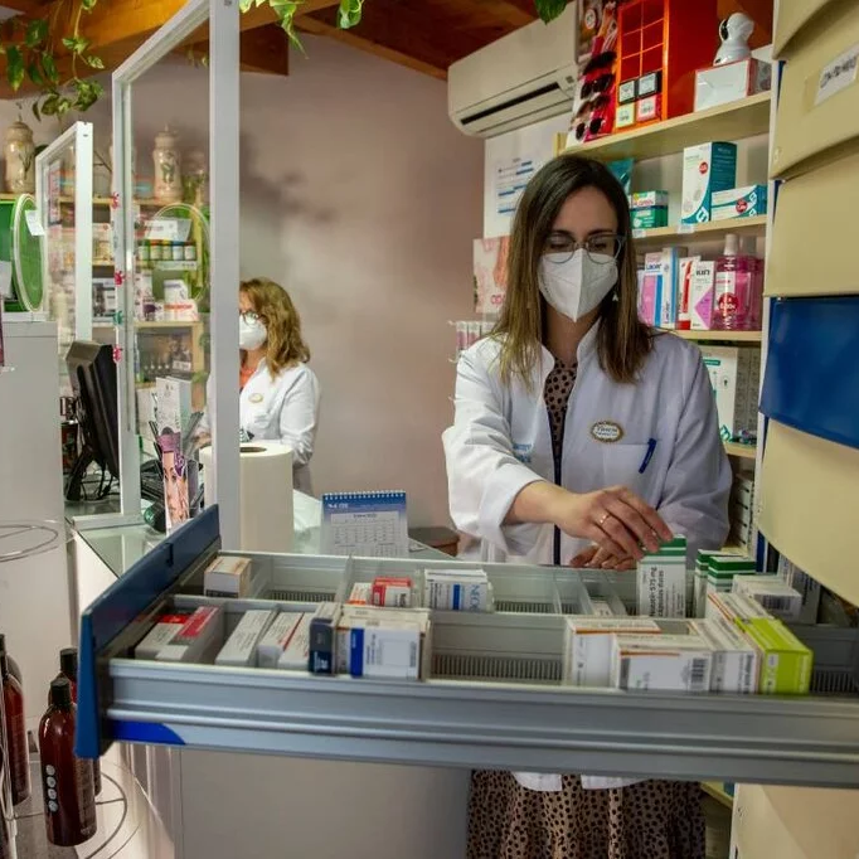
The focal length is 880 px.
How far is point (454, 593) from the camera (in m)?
0.996
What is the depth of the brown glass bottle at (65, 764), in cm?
163.5
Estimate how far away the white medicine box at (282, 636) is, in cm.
89.0
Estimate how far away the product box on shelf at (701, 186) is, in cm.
292.2
